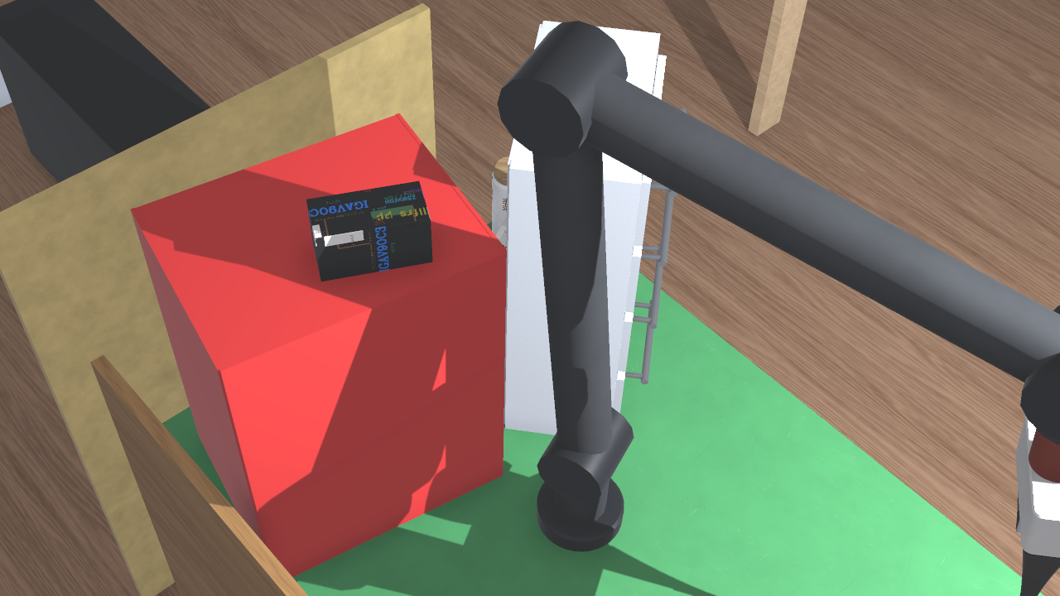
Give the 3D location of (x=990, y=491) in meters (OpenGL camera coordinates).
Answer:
(1.080, -0.454, -2.983)

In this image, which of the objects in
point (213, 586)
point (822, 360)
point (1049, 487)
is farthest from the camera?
point (822, 360)

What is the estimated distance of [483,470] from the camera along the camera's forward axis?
1.823m

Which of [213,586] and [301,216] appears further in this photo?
[213,586]

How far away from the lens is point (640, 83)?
63.88 inches

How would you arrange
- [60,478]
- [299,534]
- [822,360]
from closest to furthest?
[299,534] → [60,478] → [822,360]

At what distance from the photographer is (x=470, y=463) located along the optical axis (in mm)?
1790

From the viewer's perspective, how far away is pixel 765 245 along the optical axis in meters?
3.486

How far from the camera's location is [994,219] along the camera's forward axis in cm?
357.3

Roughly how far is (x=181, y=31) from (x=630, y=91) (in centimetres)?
311.6

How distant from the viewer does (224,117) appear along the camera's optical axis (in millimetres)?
2063

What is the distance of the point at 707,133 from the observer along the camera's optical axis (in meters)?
1.227

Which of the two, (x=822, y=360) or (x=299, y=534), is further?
(x=822, y=360)

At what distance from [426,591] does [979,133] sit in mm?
2704

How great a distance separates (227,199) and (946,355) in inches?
88.20

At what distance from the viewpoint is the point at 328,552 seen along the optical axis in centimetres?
175.2

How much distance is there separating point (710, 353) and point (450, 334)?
60.9cm

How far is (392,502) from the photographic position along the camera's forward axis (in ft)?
5.741

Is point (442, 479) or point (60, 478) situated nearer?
point (442, 479)

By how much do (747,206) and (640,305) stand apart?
30.60 inches

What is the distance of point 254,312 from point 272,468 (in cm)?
22.6

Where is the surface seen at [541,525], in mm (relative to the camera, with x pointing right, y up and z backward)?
(16, -321, -1792)

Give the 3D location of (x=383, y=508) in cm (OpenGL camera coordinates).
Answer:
(-20.2, -29.0, -174.9)
